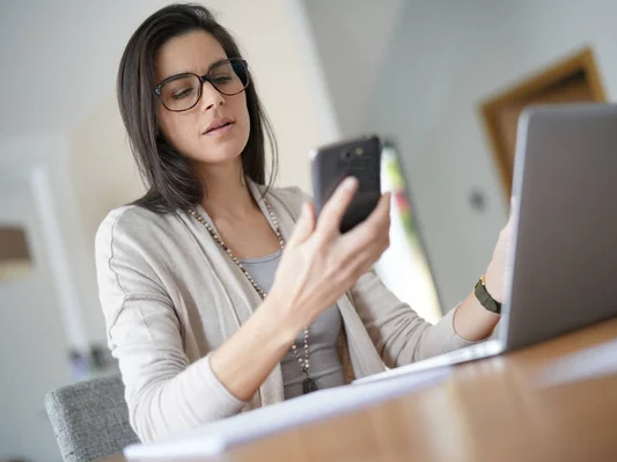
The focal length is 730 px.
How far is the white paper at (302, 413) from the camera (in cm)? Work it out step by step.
Edges: (131, 461), (449, 372)
Physical size ≈ 32.0 cm
Size in the image = √((449 − 131)² + (461 − 372)²) = 330 px
Depth = focal length × physical size ÷ size in the image = 730 × 32.0 ÷ 330 = 70.8 cm
